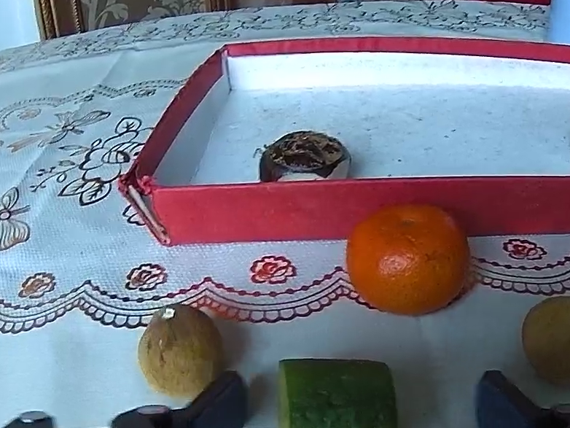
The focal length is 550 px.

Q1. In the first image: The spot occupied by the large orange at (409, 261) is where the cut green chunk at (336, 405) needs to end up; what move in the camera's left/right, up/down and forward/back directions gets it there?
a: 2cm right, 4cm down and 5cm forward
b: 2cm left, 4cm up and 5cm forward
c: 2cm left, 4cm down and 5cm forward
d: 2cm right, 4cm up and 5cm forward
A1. d

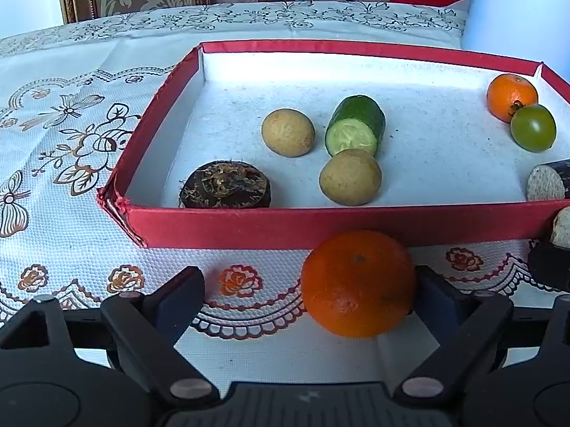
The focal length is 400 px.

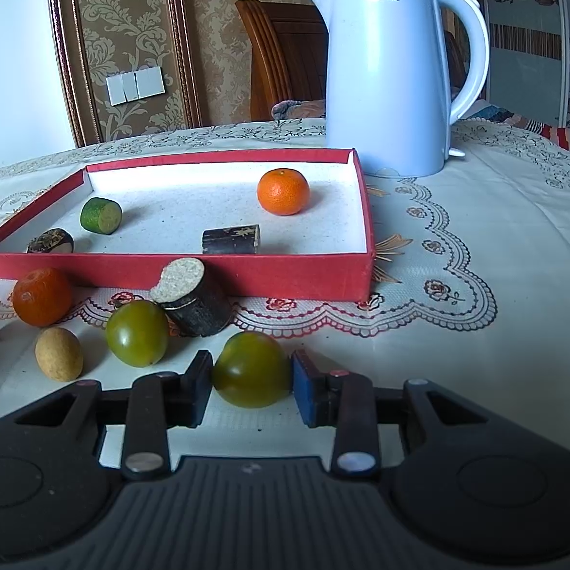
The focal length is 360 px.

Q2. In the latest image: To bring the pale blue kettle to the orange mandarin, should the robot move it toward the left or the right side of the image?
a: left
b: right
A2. a

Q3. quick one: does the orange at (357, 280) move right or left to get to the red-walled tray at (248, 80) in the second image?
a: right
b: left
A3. b

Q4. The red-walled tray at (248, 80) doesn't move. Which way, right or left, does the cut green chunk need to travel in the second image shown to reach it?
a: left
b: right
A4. a

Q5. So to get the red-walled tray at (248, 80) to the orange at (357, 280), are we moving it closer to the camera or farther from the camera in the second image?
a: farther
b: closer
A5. b

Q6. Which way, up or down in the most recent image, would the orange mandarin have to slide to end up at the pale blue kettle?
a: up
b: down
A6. a

